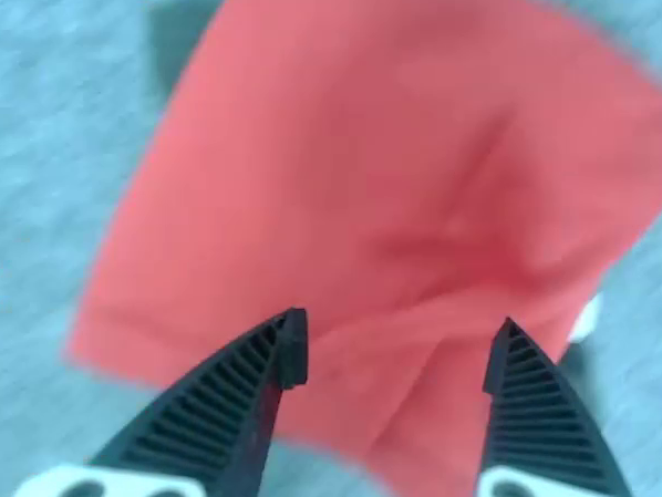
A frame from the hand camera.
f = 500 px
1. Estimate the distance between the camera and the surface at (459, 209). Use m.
0.191
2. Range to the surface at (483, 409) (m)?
0.185
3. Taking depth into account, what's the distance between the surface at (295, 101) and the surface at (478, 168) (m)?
0.074
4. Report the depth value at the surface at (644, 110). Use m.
0.192
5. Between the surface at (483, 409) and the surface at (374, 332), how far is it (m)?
0.049
